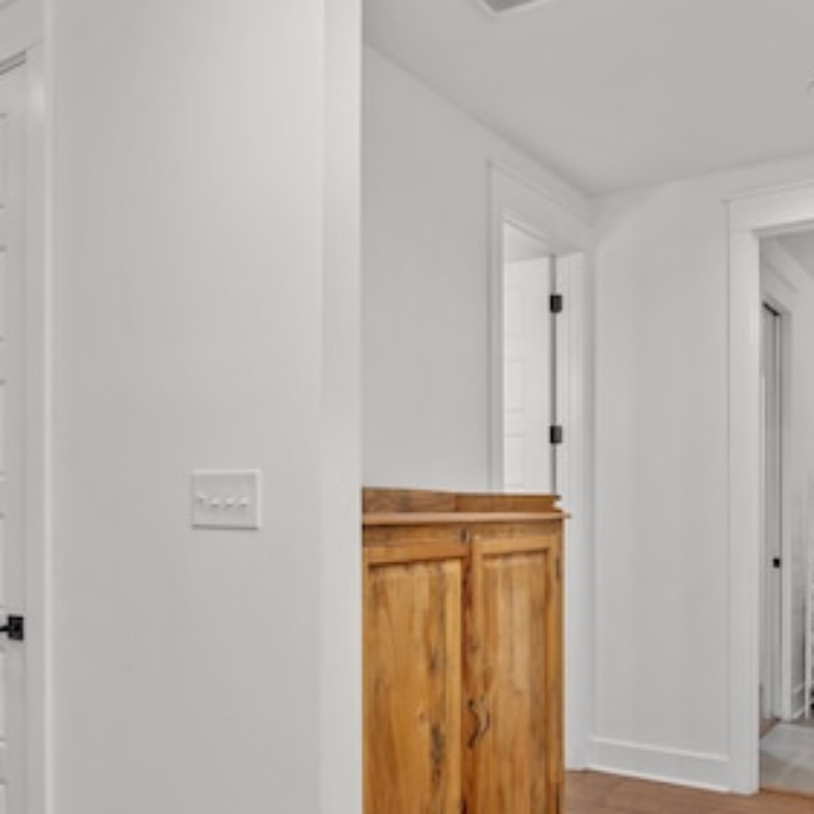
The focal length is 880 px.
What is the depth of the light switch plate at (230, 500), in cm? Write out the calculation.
Edge pixels: (190, 500), (261, 500)
True size ≈ 15.0 cm
Size in pixels = 261 - 190 = 71 px
Depth = focal length × true size / size in pixels = 880 × 15.0 / 71 = 185.9 cm
